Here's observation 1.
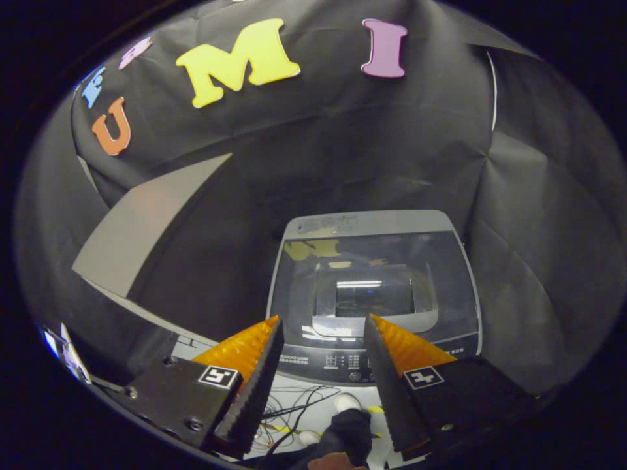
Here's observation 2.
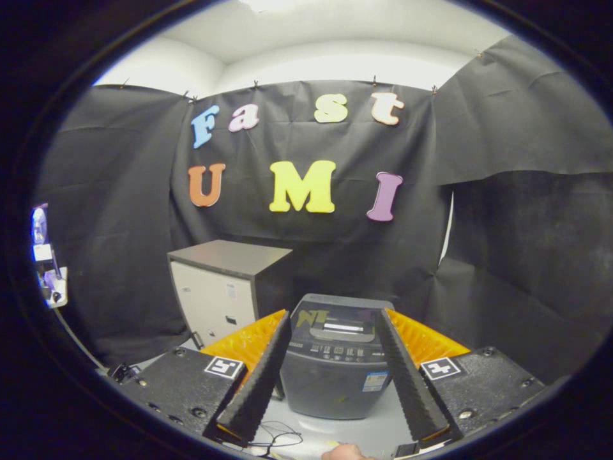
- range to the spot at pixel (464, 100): 46.7 cm.
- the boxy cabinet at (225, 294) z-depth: 53.5 cm.
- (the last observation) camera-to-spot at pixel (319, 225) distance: 108.0 cm.
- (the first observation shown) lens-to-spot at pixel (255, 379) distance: 6.9 cm.
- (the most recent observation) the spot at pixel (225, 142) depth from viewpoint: 115.3 cm.
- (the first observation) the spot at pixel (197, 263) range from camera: 25.0 cm.
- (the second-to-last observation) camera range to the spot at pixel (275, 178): 76.4 cm.
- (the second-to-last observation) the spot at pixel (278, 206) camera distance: 88.4 cm.
